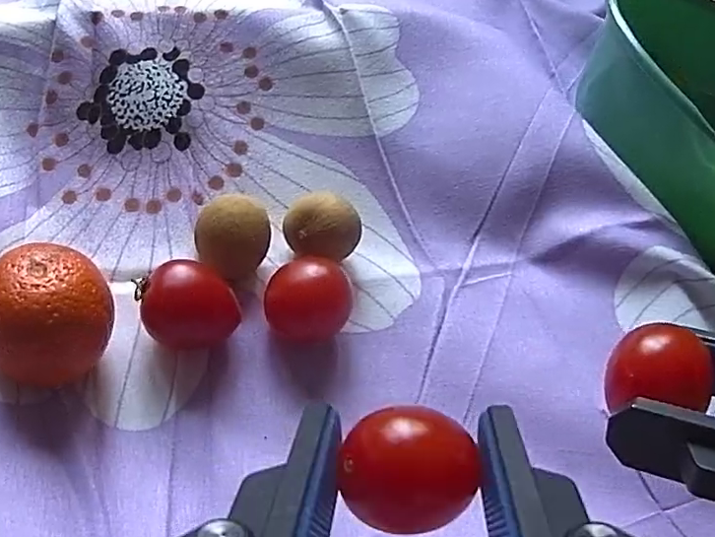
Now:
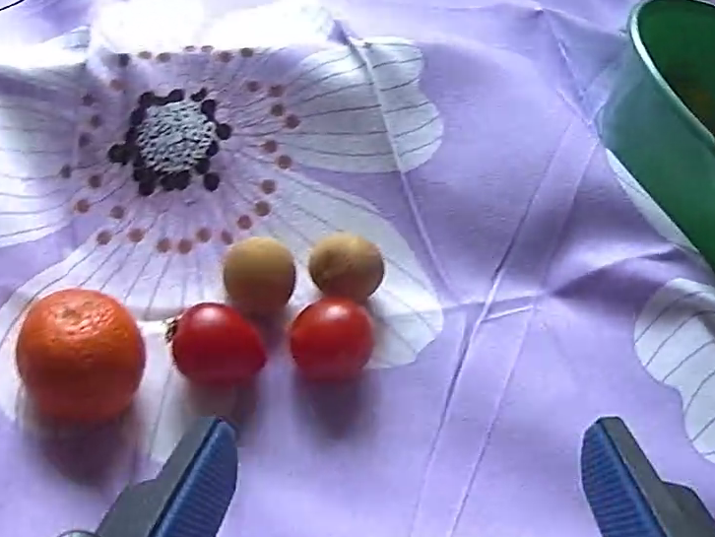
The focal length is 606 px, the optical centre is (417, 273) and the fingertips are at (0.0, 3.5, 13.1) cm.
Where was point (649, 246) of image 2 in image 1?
[628, 215]
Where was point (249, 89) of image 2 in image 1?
[223, 50]
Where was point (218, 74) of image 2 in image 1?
[191, 34]
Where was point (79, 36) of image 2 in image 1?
out of view
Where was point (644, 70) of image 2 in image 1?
[621, 44]
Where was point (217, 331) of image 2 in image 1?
[189, 290]
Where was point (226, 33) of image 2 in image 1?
out of view
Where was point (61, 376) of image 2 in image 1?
[26, 334]
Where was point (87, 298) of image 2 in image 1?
[54, 251]
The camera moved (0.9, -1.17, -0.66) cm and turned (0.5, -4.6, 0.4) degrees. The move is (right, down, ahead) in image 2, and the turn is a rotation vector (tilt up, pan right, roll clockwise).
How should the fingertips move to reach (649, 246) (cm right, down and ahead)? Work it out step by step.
Same point in image 1: (628, 215)
Lens distortion: too large to triangulate
Estimated depth: about 23.2 cm
Right of the camera: about 9.4 cm
Down from the camera: about -1.1 cm
Offset = (right, down, depth) - fingertips = (9.4, -1.1, 23.2) - (0.0, 3.5, 13.1) = (9.4, -4.6, 10.1) cm
Between the fingers? no
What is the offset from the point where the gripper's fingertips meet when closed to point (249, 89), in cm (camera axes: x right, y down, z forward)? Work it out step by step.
Same point in image 1: (223, 50)
Lens distortion: too large to triangulate
Estimated depth: about 24.6 cm
Right of the camera: about -7.2 cm
Down from the camera: about -7.9 cm
Offset = (right, down, depth) - fingertips = (-7.2, -7.9, 24.6) - (0.0, 3.5, 13.1) = (-7.2, -11.4, 11.5) cm
Between the fingers? no
